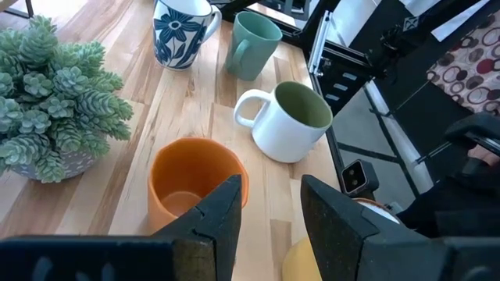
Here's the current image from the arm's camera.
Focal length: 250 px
Sweeping a sheet leftward across the whole view, which ends up covered first: the white mug at 291,123 or the orange mug at 195,163?
Answer:
the white mug
In a depth image where larger numbers mean farther from the camera, which would have the larger value, the green mug at 251,59 or the orange mug at 195,163?
Answer:
the green mug
In standard image coordinates, where y grows downward, which of the flower-pattern mug at 186,19 or the white mug at 291,123 has the larger y value?
Answer:
the white mug
If my eyes are on the flower-pattern mug at 186,19 and I'm where the camera is, should I glance right or left to spot the white mug at 291,123?
Answer:
right
